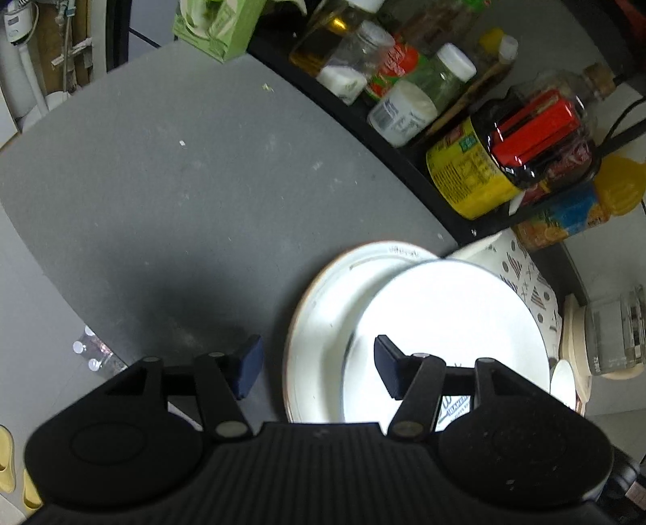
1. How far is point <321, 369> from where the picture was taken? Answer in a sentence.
Seen from the camera, point <321, 369> lies at a depth of 0.168 metres.
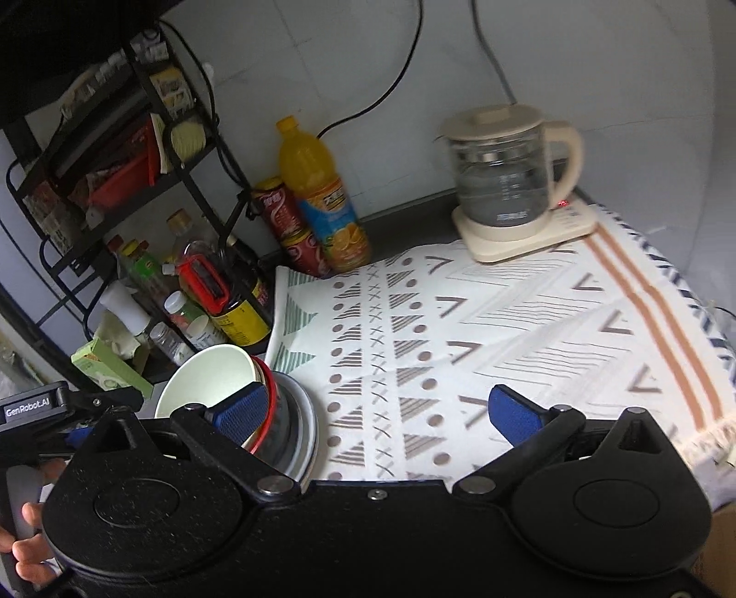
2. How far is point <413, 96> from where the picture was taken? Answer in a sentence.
Seen from the camera, point <413, 96> lies at a depth of 0.470 metres.
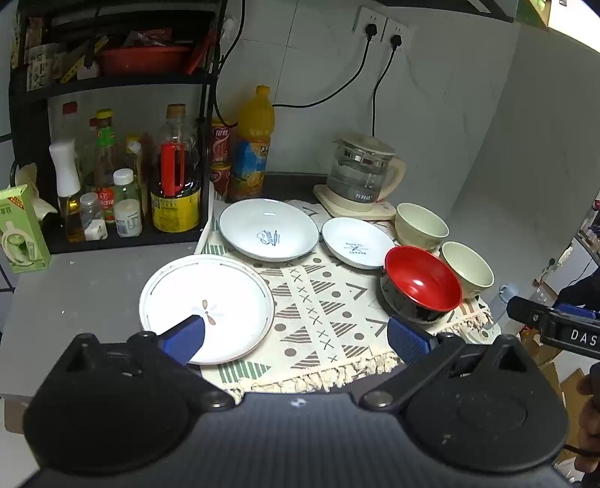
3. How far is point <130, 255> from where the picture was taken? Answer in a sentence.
Seen from the camera, point <130, 255> lies at a depth of 0.449 metres.
